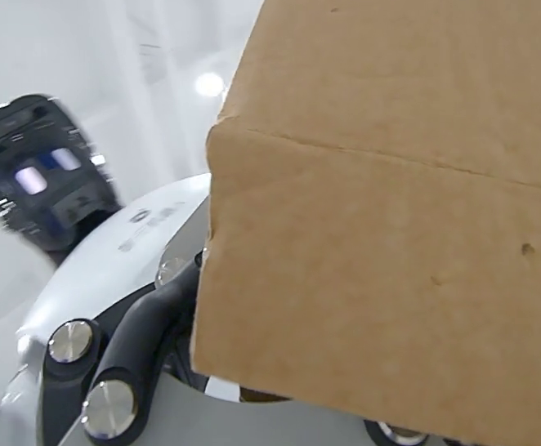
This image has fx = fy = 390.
Of the two, the spot at pixel (508,110) and the spot at pixel (61,118), the one nearest the camera is the spot at pixel (508,110).
Out of the spot at pixel (153,8) and the spot at pixel (109,225), closest to the camera is the spot at pixel (109,225).
The spot at pixel (86,259) lies at roughly 37.7 cm from the camera.
